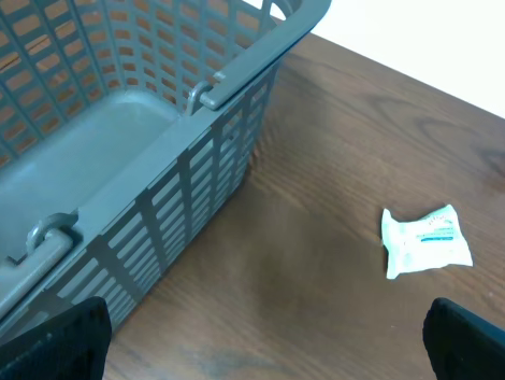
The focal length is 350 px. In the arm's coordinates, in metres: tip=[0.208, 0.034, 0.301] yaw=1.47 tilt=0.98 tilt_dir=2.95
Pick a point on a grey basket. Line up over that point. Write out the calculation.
Grey basket: at (62, 216)
Going straight down, the gripper lands at: (223, 374)
Gap right in the image ≈ -0.077 m
Gap up in the image ≈ 0.044 m
Image right, in the arm's axes = (cos(yaw), sin(yaw)) = (cos(1.47), sin(1.47)) = (0.101, 0.995)
Image up, in the arm's axes = (-sin(yaw), cos(yaw)) = (-0.995, 0.101)
Move = gap right × image right + gap up × image up = -0.077 × (0.101, 0.995) + 0.044 × (-0.995, 0.101) = (-0.052, -0.072) m
Target = tip + move = (0.208, 0.034) + (-0.052, -0.072) = (0.156, -0.038) m
Length of the move = √((-0.052)² + (-0.072)²) = 0.089 m
Lined up to begin with (within 0.02 m)? 0.089 ≥ 0.02, so no
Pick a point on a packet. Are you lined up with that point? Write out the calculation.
Packet: at (426, 243)
Going straight down, the gripper lands at: (223, 374)
Gap right in the image ≈ 0.242 m
Gap up in the image ≈ 0.146 m
Image right, in the arm's axes = (cos(yaw), sin(yaw)) = (cos(1.47), sin(1.47)) = (0.101, 0.995)
Image up, in the arm's axes = (-sin(yaw), cos(yaw)) = (-0.995, 0.101)
Move = gap right × image right + gap up × image up = 0.242 × (0.101, 0.995) + 0.146 × (-0.995, 0.101) = (-0.121, 0.256) m
Target = tip + move = (0.208, 0.034) + (-0.121, 0.256) = (0.087, 0.290) m
Length of the move = √((-0.121)² + 0.256²) = 0.283 m
Lined up (within 0.02 m)? 0.283 ≥ 0.02, so no
